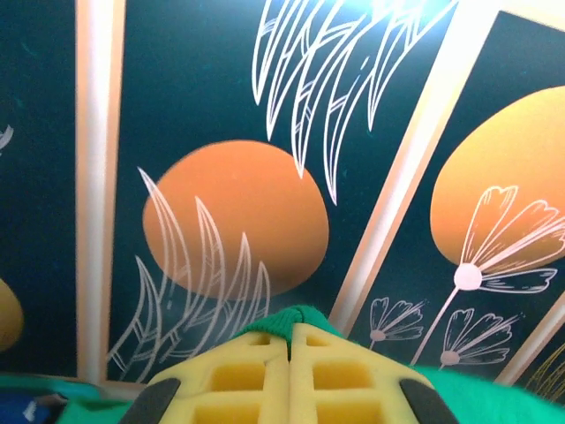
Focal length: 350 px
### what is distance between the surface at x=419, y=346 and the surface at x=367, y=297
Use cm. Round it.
~15 centimeters.

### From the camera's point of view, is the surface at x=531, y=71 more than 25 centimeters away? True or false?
True.

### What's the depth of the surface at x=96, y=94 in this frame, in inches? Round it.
~14 inches.

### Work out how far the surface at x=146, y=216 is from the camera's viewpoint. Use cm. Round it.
~42 centimeters.

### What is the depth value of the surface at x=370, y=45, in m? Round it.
~0.35 meters.

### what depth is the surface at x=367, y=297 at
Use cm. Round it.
~51 centimeters.

